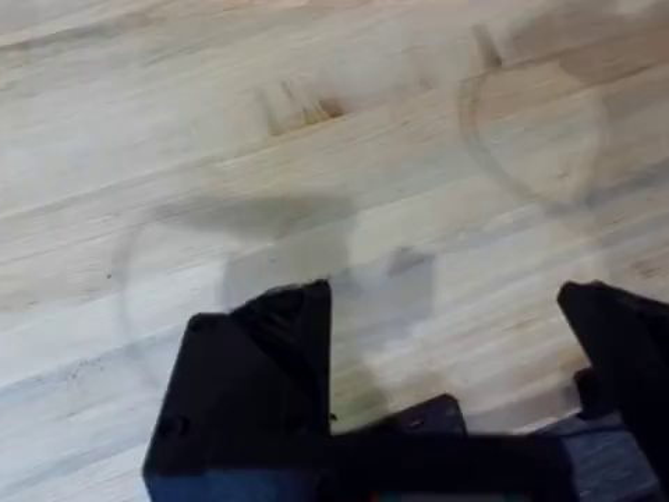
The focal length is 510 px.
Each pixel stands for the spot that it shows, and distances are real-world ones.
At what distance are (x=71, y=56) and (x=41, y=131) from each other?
0.232 feet

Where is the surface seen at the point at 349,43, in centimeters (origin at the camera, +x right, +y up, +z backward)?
(1.4, 19.3, -47.6)

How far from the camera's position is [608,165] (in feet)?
1.718

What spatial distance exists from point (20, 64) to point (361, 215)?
0.325 m

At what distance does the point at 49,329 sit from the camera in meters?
0.445

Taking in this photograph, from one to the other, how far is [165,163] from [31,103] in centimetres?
12.1

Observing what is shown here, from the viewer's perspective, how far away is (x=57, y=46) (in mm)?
439

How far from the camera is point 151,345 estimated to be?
1.505 ft

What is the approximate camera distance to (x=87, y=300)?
449mm

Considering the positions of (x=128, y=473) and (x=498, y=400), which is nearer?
(x=128, y=473)

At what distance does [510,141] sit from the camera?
1.661 ft

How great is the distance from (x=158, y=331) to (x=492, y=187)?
0.348 m

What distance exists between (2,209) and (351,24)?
353 mm

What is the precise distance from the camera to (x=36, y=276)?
44.2cm

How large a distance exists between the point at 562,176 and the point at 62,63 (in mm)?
481

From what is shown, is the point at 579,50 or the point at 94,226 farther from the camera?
the point at 579,50

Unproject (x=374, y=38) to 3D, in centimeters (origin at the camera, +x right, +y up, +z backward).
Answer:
(3.8, 20.1, -48.2)

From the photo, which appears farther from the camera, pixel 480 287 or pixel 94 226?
pixel 480 287

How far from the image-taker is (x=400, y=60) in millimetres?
487

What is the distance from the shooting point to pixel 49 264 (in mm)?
443

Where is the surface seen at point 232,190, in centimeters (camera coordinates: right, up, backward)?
(-9.4, 5.6, -46.6)
